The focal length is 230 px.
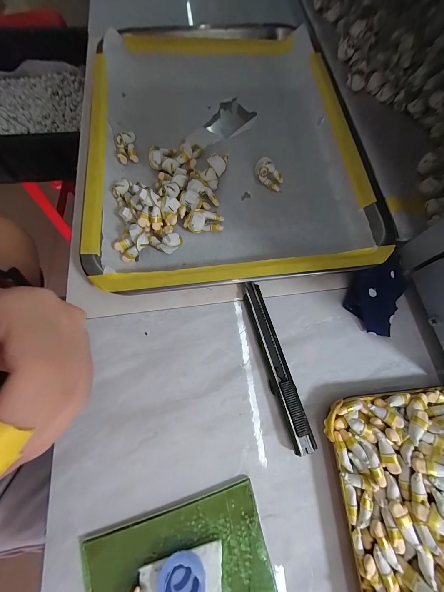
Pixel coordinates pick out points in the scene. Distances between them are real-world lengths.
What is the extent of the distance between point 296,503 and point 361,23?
0.48 meters

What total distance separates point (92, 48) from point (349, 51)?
0.974 ft

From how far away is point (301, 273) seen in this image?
0.602 ft

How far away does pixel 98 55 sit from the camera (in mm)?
256

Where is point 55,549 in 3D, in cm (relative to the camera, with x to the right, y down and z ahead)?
(-10.1, 15.4, 14.1)

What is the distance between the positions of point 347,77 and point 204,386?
0.35 m

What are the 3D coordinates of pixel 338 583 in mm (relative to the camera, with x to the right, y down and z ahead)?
(70, 171, 139)

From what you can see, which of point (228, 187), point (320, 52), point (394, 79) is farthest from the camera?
point (320, 52)

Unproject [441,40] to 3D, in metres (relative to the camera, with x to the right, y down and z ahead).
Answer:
(0.239, -0.277, 0.253)

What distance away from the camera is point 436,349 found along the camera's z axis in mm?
186

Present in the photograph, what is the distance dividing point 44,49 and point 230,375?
1030mm

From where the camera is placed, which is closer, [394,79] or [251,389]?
[251,389]

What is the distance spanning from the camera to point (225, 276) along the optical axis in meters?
0.18

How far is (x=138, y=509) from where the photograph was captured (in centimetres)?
14.8

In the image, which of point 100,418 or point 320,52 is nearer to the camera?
point 100,418

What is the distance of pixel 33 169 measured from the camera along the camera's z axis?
527 millimetres

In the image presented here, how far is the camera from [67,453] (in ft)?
0.52

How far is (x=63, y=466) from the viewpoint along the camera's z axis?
6.08 inches

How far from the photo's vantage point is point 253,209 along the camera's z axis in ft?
0.73

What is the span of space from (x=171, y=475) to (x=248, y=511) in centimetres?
5.3

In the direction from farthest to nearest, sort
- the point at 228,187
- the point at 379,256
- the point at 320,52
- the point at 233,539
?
the point at 320,52 > the point at 228,187 > the point at 379,256 > the point at 233,539

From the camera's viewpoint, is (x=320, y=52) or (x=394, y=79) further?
(x=320, y=52)

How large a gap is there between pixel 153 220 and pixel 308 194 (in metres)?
0.16
